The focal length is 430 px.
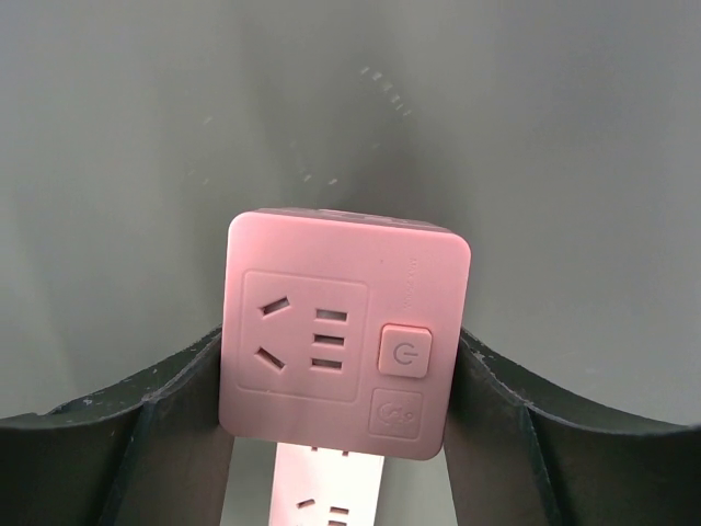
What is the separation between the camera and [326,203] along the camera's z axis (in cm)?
19.3

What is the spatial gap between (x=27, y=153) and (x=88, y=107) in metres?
0.045

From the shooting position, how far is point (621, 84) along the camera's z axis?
6.42 inches

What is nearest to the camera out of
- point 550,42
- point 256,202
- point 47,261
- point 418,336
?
point 418,336

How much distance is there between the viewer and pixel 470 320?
0.608ft

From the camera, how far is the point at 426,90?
0.178 metres

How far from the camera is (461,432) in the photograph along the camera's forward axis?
11.0cm

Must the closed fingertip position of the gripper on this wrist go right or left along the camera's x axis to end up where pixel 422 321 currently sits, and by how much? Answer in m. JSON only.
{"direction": "right", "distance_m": 0.021}

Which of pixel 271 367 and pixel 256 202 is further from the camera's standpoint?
pixel 256 202

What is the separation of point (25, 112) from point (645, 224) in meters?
0.297

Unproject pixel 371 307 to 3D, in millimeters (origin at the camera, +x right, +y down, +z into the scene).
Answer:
(5, 10, 105)

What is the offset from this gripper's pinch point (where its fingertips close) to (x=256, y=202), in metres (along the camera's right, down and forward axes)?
(-0.040, -0.050, 0.051)

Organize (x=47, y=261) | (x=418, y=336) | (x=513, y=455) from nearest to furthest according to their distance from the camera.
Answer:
(x=513, y=455)
(x=418, y=336)
(x=47, y=261)

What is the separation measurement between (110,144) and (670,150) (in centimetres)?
24.9

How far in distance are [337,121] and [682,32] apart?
0.134m

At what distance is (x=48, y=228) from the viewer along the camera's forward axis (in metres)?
0.226

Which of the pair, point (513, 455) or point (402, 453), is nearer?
point (513, 455)

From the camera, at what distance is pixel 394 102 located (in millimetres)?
181

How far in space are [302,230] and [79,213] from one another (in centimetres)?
17.6

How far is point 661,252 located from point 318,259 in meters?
0.144

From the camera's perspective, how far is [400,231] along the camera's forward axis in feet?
0.341

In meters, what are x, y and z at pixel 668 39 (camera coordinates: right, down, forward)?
(0.119, -0.084, 0.158)

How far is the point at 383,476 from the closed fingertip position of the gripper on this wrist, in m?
0.096

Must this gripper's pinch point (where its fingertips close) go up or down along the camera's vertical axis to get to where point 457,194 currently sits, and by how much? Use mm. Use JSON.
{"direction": "up", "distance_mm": 50}

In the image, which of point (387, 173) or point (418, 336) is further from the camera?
point (387, 173)

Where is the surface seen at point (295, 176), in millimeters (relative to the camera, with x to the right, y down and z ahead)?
(-25, -41, 194)

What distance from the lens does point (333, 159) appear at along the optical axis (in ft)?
0.623
